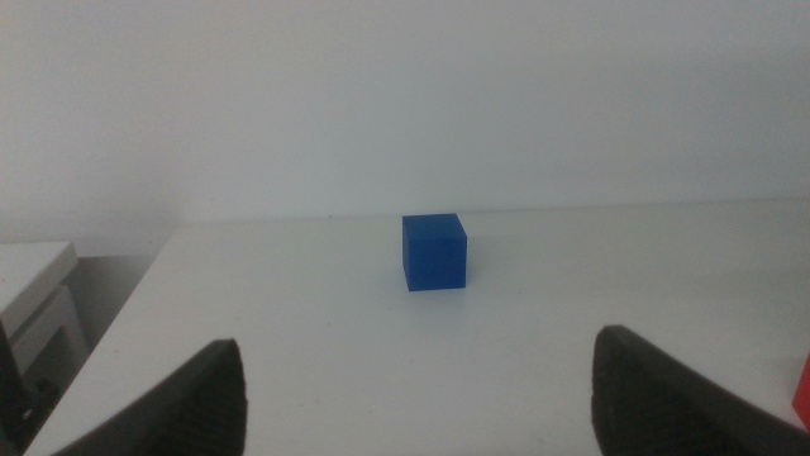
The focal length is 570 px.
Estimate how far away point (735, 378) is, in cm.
39.0
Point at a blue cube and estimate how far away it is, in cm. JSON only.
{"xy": [436, 253], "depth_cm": 48.8}
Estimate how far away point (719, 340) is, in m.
0.430
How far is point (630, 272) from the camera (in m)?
0.527
